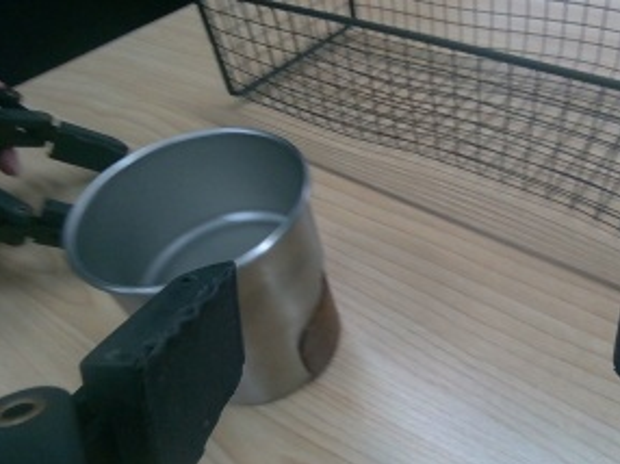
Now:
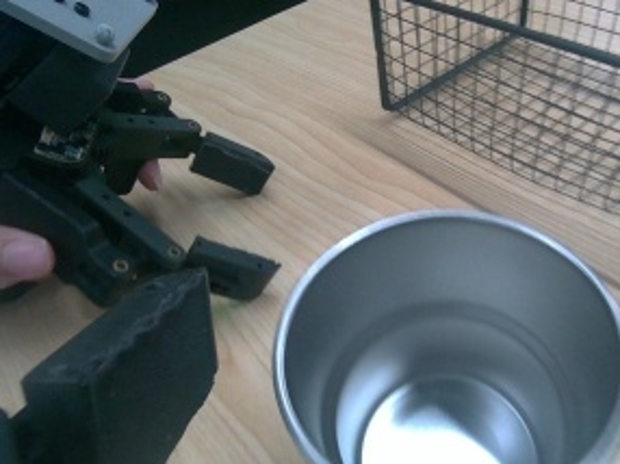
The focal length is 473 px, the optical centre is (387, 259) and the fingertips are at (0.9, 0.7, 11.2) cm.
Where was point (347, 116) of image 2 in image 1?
[201, 105]
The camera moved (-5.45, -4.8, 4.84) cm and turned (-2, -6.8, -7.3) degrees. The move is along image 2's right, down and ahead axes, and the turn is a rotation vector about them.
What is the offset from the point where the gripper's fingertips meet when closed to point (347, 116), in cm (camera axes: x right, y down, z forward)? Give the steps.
In image 1: (201, 105)
Lens distortion: small
With the camera's turn undone = (201, 105) rotated by (2, 6.8, 7.3) degrees = (282, 74)
Parallax in x = 282 - 347 = -65 px
Pixels from centre = 282 - 387 = -105 px
Depth = (focal length · move right - pixels from centre · move ahead) / parallax = (473 · (-5.45) - (-105) · 4.84) / (-65) = (-2577.85 - (-508.2)) / (-65) = -2069.65 / (-65) = 31.8 cm
Right of the camera = (x - centre x) · depth / focal length = (347 - 387) · 31.8 / 473 = -2.7 cm
Down from the camera = (y - centre y) · depth / focal length = (116 - 259) · 31.8 / 473 = -9.6 cm
Offset = (right, down, depth) - fingertips = (-2.7, -9.6, 31.8) - (0.9, 0.7, 11.2) = (-3.6, -10.3, 20.6) cm
Would closing now pinch that exact spot? no
